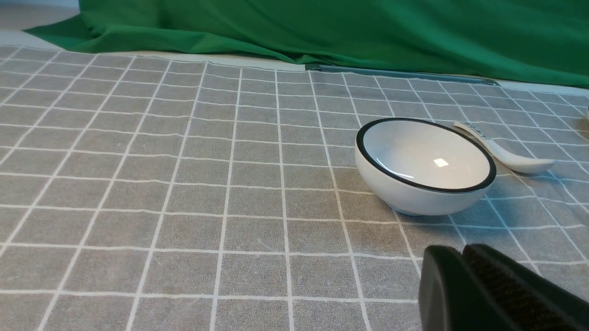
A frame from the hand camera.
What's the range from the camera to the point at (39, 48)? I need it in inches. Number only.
21.5
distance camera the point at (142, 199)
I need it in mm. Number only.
331
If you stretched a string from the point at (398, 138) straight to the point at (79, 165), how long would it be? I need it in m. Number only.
0.281
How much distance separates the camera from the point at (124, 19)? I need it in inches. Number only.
23.0
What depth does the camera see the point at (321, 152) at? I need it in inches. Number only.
16.6
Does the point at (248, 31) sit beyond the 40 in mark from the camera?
nope
